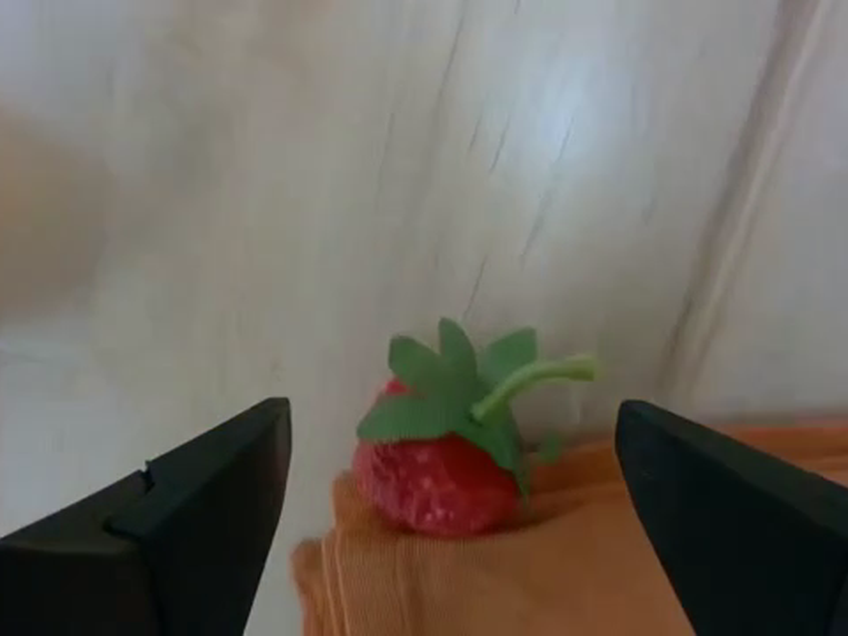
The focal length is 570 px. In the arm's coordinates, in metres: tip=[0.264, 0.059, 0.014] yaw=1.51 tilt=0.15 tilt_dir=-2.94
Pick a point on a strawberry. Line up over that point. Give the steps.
Strawberry: at (442, 463)
Going straight down, the gripper lands at: (456, 422)
Gap right in the picture ≈ -0.003 m
Gap up in the picture ≈ -0.002 m
Picture right, in the arm's axes = (cos(yaw), sin(yaw)) = (cos(1.51), sin(1.51)) = (0.061, 0.998)
Picture up, in the arm's axes = (-sin(yaw), cos(yaw)) = (-0.998, 0.061)
Move = gap right * picture right + gap up * picture up = -0.003 * (0.061, 0.998) + (-0.002) * (-0.998, 0.061) = (0.002, -0.003) m
Target = tip + move = (0.264, 0.059) + (0.002, -0.003) = (0.266, 0.056) m
Length of the move = sqrt(0.002^2 + (-0.003)^2) = 0.004 m
Lined up to begin with (within 0.02 m)? 0.004 < 0.02, so yes
